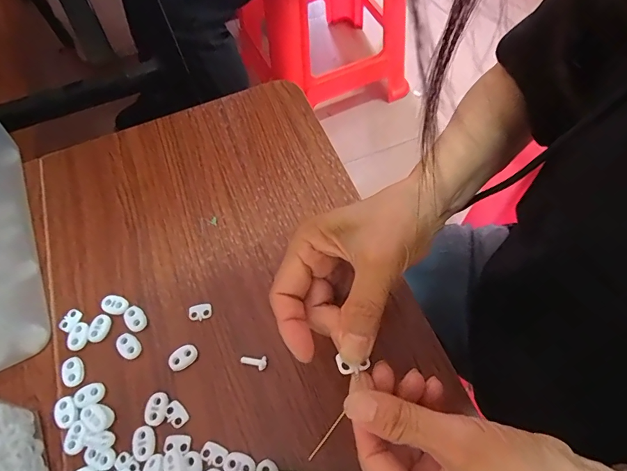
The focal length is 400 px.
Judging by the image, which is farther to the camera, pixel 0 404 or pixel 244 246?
pixel 244 246

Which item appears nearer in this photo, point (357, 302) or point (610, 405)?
point (357, 302)

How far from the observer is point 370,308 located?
0.728 feet

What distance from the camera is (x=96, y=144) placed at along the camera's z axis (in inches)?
16.58

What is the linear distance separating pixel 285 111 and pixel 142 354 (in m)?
0.276

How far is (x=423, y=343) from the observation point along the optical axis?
31.7 centimetres

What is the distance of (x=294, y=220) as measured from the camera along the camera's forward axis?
371mm

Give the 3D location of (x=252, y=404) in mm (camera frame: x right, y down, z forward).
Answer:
(-46, 127, 300)

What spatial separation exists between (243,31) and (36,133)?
78.6cm

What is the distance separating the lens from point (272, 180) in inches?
15.50

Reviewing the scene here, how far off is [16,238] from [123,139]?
13.7cm

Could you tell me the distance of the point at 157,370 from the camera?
31.4cm

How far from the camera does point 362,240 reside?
230 mm

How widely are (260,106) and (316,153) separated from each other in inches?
3.72

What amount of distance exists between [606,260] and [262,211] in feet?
1.037

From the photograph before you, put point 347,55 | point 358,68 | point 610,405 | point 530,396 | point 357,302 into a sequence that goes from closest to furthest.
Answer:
point 357,302
point 610,405
point 530,396
point 358,68
point 347,55

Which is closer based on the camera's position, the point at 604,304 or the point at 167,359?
the point at 167,359

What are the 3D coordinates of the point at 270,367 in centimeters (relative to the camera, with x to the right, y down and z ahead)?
(-3.3, 10.2, 31.0)

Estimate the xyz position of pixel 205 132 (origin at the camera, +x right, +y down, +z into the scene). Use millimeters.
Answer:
(-117, -112, 433)

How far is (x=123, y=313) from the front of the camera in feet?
1.098

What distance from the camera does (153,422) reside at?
0.295 meters

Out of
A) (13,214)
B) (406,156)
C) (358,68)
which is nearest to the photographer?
(13,214)

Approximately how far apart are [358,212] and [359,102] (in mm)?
959
